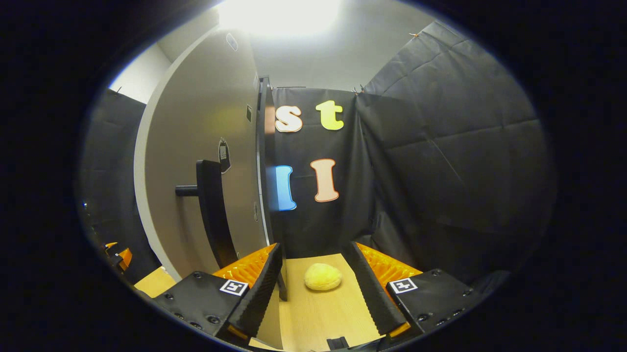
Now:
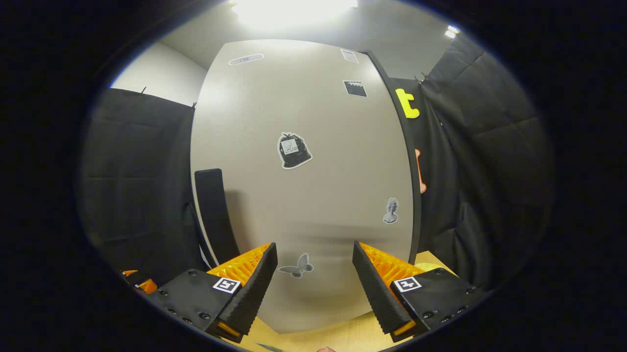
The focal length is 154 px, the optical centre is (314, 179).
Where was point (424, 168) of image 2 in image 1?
[339, 177]
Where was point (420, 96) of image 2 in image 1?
[351, 108]
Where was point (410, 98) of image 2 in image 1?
[339, 110]
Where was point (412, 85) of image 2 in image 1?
[348, 97]
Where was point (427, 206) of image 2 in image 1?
[344, 212]
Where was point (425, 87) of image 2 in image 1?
[359, 99]
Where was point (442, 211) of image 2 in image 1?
[357, 218]
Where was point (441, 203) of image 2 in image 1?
[356, 210]
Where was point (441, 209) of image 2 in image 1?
[356, 216]
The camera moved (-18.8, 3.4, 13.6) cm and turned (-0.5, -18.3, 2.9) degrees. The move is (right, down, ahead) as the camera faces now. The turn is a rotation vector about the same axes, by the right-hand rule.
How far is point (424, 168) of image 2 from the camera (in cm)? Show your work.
In image 1: (339, 177)
Lens distortion: too large to triangulate
Estimated depth: about 72.9 cm
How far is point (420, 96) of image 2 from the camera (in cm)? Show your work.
In image 1: (351, 108)
Lens distortion: too large to triangulate
Estimated depth: about 73.6 cm
